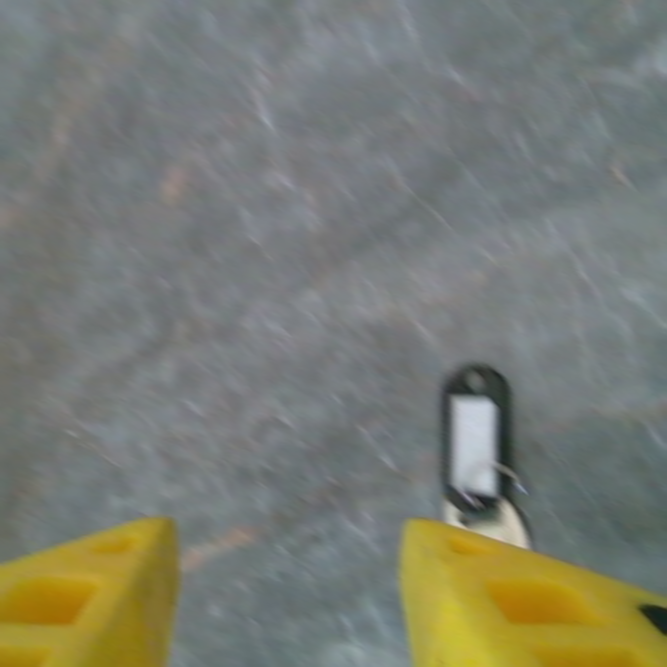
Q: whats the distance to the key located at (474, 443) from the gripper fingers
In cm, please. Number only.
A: 10.4
